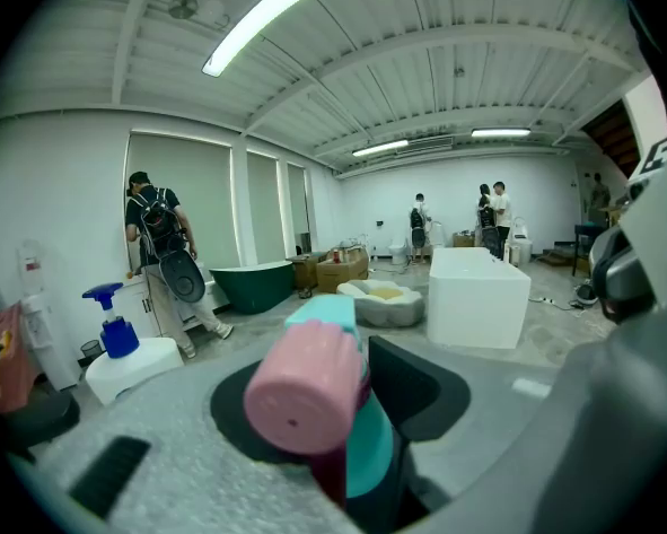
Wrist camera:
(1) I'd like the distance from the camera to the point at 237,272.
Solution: Roughly 1.91 m.
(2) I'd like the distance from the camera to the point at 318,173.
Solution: Roughly 4.00 m.
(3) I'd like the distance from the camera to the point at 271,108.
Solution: Roughly 1.70 m.
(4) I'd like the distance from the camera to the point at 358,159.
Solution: Roughly 4.12 m.
